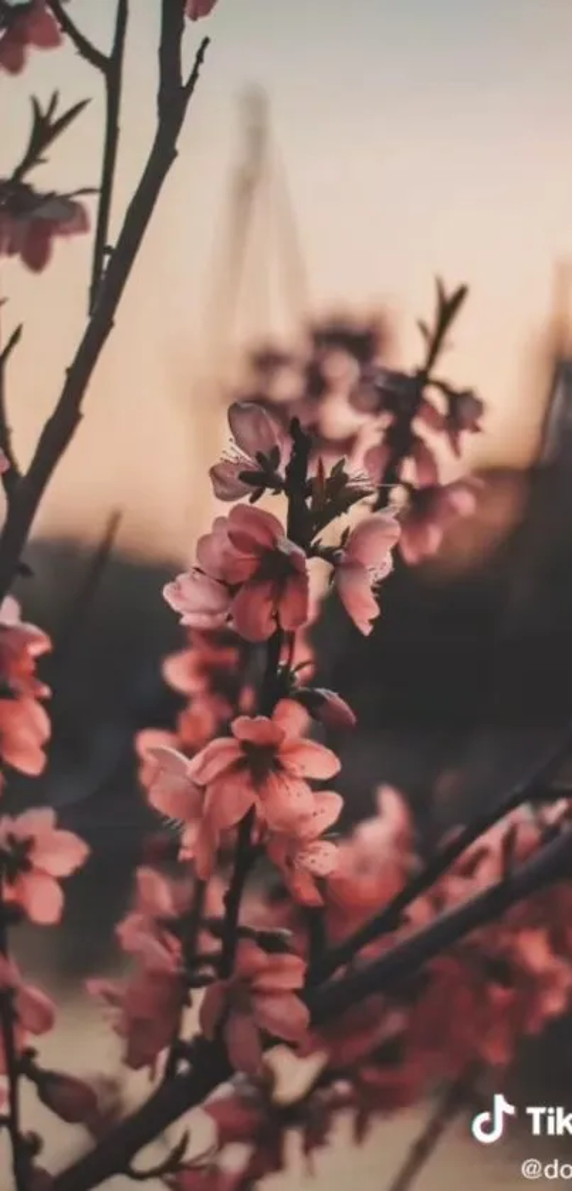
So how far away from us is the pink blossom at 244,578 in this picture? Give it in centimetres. Looks like 51.6 centimetres.
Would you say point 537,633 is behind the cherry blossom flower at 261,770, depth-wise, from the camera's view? yes
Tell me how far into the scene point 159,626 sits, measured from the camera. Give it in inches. Around 27.4 inches.
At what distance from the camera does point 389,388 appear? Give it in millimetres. It's about 638 millimetres away.
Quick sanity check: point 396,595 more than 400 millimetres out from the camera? yes
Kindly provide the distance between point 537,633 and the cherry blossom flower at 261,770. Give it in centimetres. About 21.1 centimetres apart.
